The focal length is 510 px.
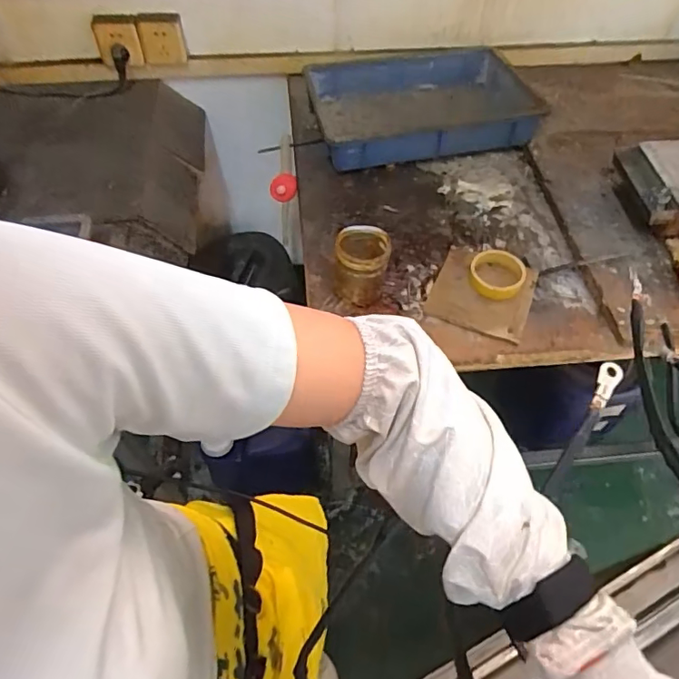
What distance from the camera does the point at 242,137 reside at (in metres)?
1.310

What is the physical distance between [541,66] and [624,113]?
28.7 centimetres

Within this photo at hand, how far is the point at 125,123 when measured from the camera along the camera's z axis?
1105 millimetres

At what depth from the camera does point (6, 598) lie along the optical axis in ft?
0.566

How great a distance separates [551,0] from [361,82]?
47.1 cm

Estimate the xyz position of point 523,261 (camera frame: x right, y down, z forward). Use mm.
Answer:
(317, -134, 882)

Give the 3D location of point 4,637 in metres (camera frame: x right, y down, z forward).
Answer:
(-0.113, 0.100, 0.172)

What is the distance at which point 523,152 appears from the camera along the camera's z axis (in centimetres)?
108.6

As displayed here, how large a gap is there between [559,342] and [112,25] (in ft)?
3.539

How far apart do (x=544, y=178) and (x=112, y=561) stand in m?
1.060

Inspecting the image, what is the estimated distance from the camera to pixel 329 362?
297mm

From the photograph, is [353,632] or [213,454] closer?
[213,454]

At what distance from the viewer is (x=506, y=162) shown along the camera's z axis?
1069 mm

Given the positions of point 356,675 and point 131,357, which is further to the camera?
point 356,675

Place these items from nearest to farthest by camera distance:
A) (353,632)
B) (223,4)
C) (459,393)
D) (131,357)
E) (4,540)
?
(4,540), (131,357), (459,393), (223,4), (353,632)

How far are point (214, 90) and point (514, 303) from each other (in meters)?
0.885

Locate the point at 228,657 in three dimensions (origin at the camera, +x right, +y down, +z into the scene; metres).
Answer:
(-0.084, 0.241, 0.388)

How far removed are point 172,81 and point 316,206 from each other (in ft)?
1.786

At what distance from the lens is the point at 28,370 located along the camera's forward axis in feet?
0.568

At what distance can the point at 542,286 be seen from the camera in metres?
0.873

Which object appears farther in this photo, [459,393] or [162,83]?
[162,83]

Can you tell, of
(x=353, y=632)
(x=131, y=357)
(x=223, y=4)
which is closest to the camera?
(x=131, y=357)

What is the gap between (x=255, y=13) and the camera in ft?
3.591
